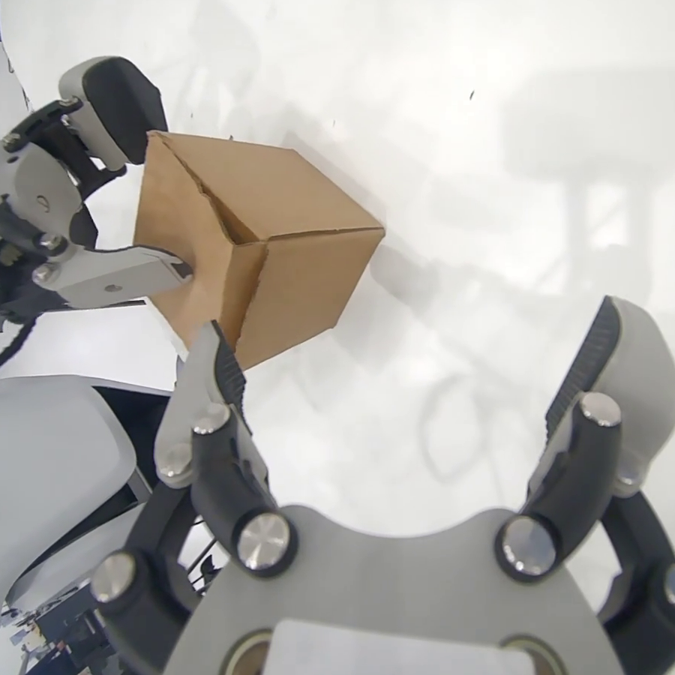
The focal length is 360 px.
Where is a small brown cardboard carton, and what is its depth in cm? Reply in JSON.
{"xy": [277, 246], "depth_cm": 13.4}
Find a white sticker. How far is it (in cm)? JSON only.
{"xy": [317, 667], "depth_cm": 4.1}
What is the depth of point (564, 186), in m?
0.143
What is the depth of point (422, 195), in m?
0.174
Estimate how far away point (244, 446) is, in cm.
8.0
